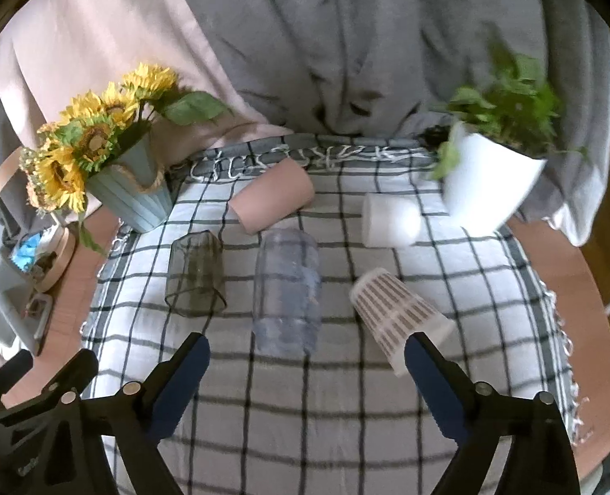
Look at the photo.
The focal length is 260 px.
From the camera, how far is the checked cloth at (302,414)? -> about 210 mm
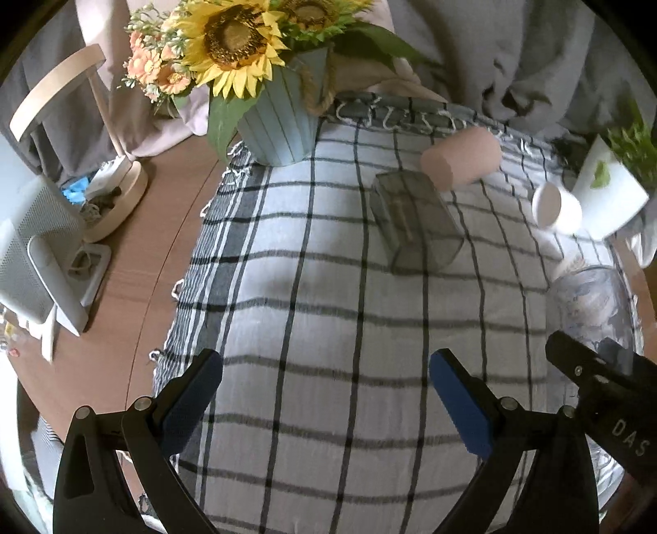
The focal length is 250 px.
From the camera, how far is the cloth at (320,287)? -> about 231 mm
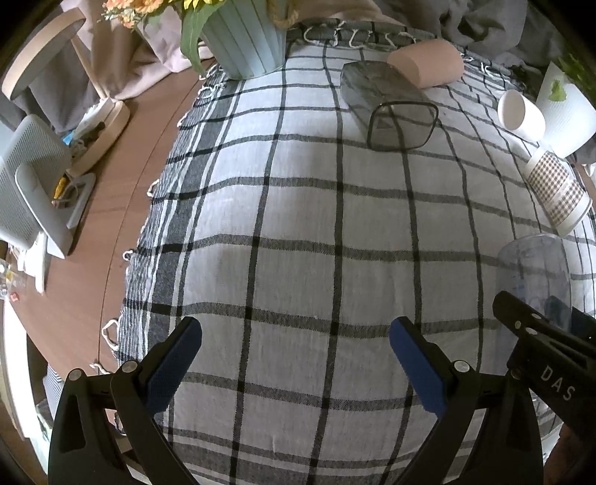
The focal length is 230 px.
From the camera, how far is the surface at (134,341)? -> about 157 mm
